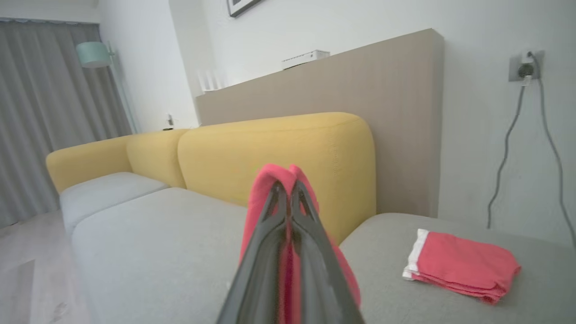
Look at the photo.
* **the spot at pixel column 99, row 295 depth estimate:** 55.1 centimetres.
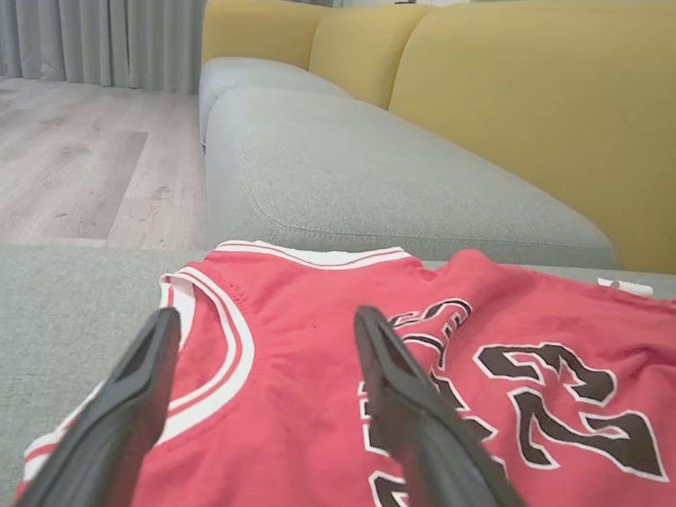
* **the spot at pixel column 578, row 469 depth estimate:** 20.0 centimetres.
